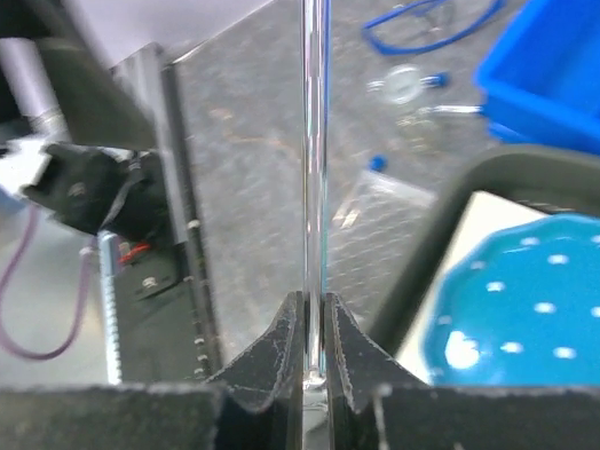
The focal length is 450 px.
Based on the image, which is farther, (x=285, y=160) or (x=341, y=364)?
(x=285, y=160)

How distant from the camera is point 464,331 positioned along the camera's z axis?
12.81 inches

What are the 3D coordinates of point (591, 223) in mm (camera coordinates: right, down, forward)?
(207, -1, 306)

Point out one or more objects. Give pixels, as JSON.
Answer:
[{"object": "clear glass tube", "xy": [315, 139]}]

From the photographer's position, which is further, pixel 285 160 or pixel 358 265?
pixel 285 160

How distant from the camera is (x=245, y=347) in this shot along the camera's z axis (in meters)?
0.097

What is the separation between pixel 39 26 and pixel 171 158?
400 mm

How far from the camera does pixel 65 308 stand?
1.959 ft

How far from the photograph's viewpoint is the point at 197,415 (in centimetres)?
4.0

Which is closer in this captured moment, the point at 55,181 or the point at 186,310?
the point at 55,181

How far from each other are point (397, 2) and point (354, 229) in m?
0.287

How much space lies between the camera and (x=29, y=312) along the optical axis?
2.055ft

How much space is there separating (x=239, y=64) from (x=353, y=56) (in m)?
0.167

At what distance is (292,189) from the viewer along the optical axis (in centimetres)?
50.3

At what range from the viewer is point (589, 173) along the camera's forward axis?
324 millimetres

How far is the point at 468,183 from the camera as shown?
0.363 metres

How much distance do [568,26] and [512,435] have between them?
487 millimetres

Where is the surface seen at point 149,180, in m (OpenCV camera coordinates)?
(-0.197, -0.058, 0.600)
